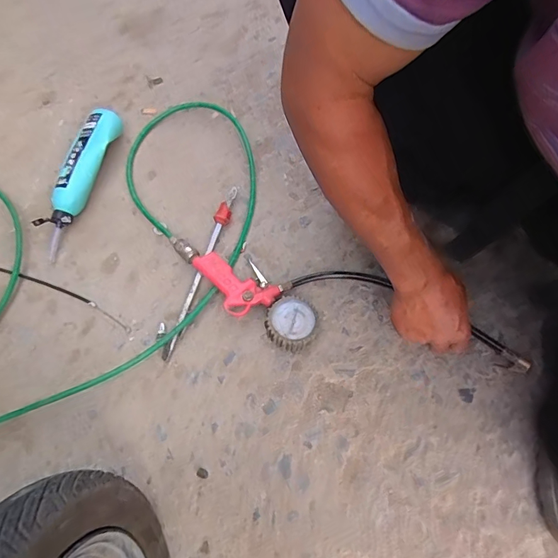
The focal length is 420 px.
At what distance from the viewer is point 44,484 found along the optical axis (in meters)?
0.331

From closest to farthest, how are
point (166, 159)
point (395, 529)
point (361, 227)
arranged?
point (361, 227) < point (395, 529) < point (166, 159)

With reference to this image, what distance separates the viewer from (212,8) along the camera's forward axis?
0.808 metres

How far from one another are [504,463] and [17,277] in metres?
0.715

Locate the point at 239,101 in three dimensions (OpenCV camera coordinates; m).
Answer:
(-0.068, -0.308, 0.725)

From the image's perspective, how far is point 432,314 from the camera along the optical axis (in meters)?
0.475

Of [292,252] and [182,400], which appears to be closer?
[182,400]

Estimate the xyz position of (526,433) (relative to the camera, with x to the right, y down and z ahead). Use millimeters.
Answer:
(307, 192, 518)

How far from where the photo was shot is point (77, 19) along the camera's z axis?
81.2cm

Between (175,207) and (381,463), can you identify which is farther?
(175,207)

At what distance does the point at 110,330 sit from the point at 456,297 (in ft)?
1.500

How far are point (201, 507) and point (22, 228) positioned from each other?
1.628 feet

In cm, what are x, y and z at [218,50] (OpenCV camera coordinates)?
(-11.3, -42.5, 77.6)

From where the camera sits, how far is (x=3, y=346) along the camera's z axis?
1.950 feet

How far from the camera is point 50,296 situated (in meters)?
0.617

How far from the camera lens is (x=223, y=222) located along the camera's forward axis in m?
0.623

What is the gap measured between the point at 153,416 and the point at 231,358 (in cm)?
12.6

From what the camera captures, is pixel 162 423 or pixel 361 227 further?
pixel 162 423

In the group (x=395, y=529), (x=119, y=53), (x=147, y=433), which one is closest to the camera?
(x=395, y=529)

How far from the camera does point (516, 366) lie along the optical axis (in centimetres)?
52.2

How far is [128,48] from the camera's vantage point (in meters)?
0.774

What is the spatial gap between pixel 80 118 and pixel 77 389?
0.482 m

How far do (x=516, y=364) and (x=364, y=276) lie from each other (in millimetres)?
218
